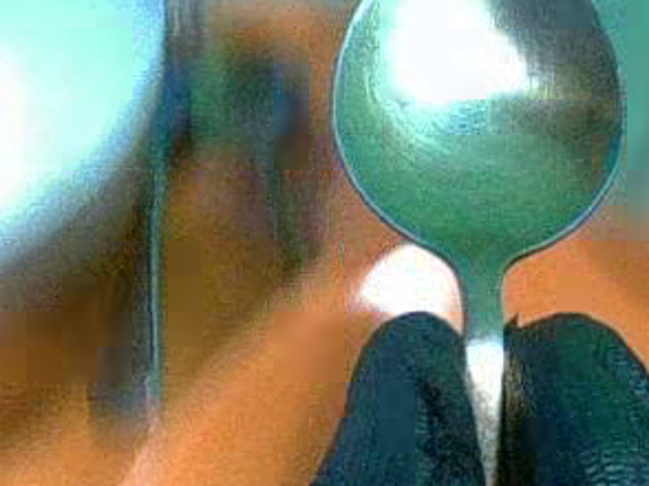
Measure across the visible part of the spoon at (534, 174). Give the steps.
Real size ≈ 3.4 cm
Edges: (404, 233), (622, 136)
Apparent size = √((622 − 404)² + (233 − 136)²) = 239 px
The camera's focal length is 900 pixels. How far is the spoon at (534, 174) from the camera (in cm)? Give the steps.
Distance = focal length × real size / apparent size = 900 × 3.4 / 239 = 12.8 cm
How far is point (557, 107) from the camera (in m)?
0.126
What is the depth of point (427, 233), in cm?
12.4
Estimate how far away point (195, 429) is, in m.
0.158
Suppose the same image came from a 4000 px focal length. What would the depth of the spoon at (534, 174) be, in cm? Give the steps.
Distance = focal length × real size / apparent size = 4000 × 3.4 / 239 = 56.9 cm
